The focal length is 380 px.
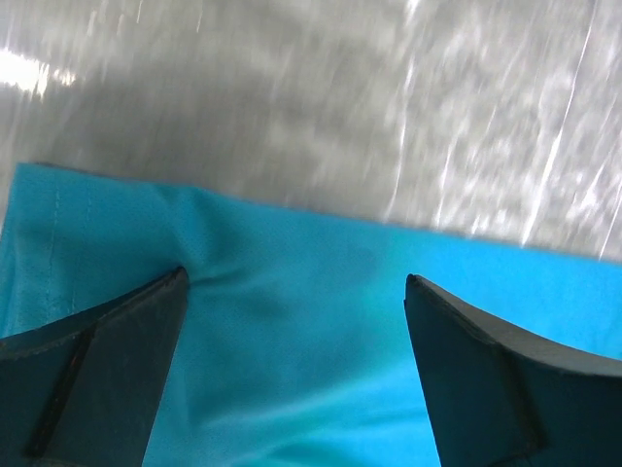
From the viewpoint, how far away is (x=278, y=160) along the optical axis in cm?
16.0

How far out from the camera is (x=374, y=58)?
0.551 feet

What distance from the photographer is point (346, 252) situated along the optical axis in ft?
0.737

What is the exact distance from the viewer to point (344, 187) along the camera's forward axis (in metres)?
0.179

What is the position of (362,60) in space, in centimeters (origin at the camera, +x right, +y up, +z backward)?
(2.3, 7.7, -16.6)

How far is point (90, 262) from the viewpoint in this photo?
0.164m

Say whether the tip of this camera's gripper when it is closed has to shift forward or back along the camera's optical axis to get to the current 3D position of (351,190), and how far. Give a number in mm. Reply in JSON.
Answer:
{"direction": "forward", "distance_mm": 32}

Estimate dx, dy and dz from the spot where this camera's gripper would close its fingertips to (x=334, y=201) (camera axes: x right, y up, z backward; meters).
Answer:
(0.018, 0.034, -0.030)

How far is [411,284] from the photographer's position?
14.0 cm

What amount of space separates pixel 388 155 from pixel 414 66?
4.3 centimetres

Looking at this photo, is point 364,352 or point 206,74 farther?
point 364,352

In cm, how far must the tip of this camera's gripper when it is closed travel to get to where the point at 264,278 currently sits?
5.6

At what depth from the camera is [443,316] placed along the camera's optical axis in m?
0.105

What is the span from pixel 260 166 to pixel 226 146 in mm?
16

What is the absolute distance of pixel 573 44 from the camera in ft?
0.738

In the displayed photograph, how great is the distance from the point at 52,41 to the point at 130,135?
0.034 metres

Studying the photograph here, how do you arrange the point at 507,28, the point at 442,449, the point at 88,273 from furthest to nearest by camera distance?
the point at 507,28, the point at 88,273, the point at 442,449

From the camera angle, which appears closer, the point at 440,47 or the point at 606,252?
the point at 440,47

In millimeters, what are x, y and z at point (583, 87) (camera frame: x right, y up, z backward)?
(175, 95, -240)

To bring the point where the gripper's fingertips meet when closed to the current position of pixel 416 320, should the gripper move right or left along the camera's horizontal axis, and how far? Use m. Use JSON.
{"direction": "right", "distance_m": 0.043}

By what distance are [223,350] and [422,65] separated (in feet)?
0.577

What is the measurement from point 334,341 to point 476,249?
10.5 cm

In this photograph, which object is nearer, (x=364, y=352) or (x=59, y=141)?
(x=59, y=141)

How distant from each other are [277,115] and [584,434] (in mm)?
137

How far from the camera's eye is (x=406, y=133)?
18.7 cm

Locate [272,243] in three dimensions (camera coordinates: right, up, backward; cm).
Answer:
(-1.9, -0.4, -20.0)

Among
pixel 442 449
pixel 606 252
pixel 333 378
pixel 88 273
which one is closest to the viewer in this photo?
pixel 442 449
